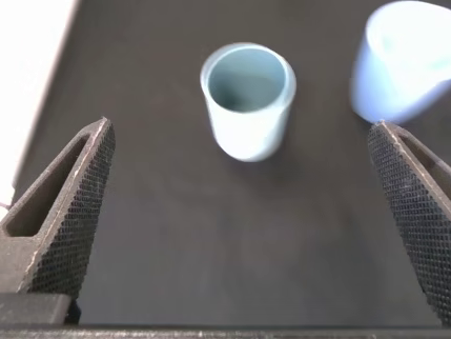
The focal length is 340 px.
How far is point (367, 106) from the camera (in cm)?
33.1
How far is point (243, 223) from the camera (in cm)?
32.6
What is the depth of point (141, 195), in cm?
34.9
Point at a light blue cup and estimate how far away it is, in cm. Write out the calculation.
Position in the image: (421, 50)
Edges: (403, 121), (432, 4)
Apparent size = √((432 − 403)² + (121 − 4)²) = 121 px
Actual size ≈ 10.5 cm
Depth = focal length × actual size / apparent size = 340 × 10.5 / 121 = 29.5 cm
